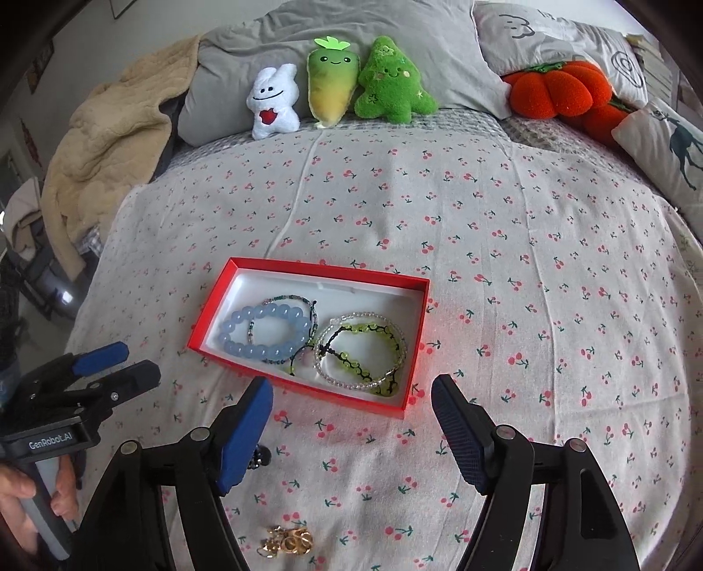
**Could you estimate how far the spot at pixel 454,215 is from the camera?**
11.2 inches, roughly.

**Depth of the spot at pixel 339,235 from the viewer?**
I'd estimate 11.4 inches.

**Which object has the greater depth, the spot at pixel 211,105 or the spot at pixel 329,181?**
The spot at pixel 211,105 is further away.

**is the spot at pixel 273,99 further away than 7 inches from cam**
yes

**Quick sanity check: the spot at pixel 270,330 more than 10 inches out from the camera?**
no

**Depth reading at the spot at pixel 477,132?**
About 15.1 inches.

**In three-dimensional space, how far apart are the spot at pixel 329,181 and the spot at pixel 273,99?**
Approximately 12.5 inches.

